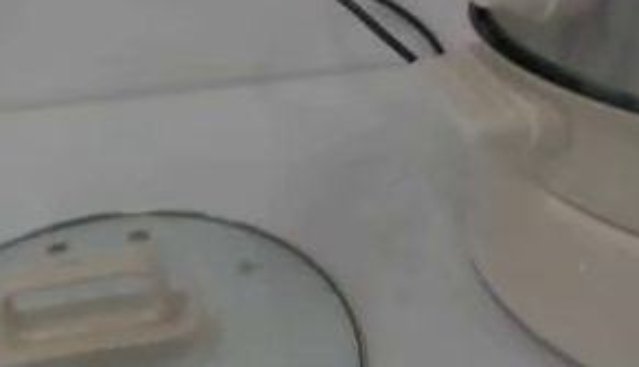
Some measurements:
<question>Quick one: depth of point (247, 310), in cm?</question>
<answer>41.3 cm</answer>
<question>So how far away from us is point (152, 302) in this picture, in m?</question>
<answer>0.359 m</answer>
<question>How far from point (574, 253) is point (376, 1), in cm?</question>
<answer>36.5 cm</answer>
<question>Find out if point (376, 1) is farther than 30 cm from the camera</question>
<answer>Yep</answer>
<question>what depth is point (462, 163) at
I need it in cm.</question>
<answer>55.0 cm</answer>
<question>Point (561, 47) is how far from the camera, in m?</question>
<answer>0.328 m</answer>
